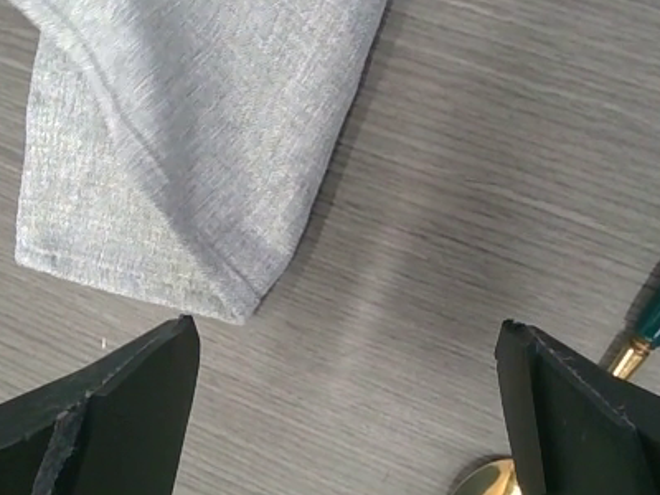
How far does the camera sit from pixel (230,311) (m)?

0.214m

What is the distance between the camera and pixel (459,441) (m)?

0.220m

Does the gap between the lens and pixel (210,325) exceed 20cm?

Yes

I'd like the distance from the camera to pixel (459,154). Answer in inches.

8.3in

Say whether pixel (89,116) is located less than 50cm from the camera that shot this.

Yes

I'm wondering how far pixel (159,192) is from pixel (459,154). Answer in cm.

10.7cm

